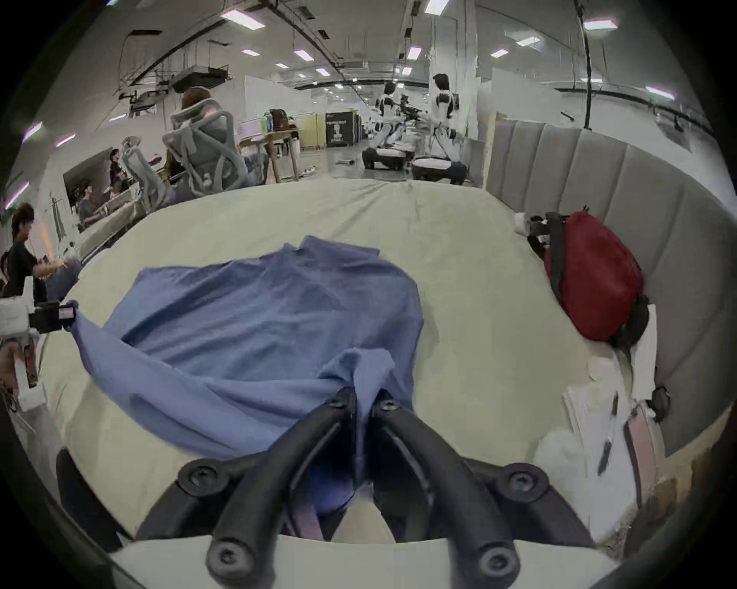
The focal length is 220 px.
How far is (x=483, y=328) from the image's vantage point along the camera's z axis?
0.907 ft

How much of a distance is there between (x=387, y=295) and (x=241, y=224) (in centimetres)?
49.9

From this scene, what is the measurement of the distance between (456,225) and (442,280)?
9.71 inches

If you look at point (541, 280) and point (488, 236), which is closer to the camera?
point (541, 280)

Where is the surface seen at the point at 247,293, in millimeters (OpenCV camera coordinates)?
(-191, -2, 311)

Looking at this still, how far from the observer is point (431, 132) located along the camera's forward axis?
88.56 inches

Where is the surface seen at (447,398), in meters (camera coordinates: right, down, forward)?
(0.084, 0.112, 0.208)

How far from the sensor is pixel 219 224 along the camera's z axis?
54.6cm

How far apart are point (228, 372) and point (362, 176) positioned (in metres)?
3.31

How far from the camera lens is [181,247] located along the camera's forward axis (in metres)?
0.46

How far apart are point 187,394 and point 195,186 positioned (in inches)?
62.48

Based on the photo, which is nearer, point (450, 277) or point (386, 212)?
point (450, 277)

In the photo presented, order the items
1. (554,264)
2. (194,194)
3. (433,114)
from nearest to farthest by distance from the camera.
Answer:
(554,264) → (194,194) → (433,114)

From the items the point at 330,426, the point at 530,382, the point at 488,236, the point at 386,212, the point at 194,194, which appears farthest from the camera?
the point at 194,194

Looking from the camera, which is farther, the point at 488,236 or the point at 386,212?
the point at 386,212

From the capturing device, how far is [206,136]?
792mm

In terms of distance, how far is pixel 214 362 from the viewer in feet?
0.67

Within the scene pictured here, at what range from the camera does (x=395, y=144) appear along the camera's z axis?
3.12m

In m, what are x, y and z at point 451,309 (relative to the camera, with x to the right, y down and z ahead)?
(0.121, 0.021, 0.304)

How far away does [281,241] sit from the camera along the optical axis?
442 mm

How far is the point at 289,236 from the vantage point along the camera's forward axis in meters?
0.46

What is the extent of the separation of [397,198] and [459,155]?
8.260ft

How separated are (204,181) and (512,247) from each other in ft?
5.42
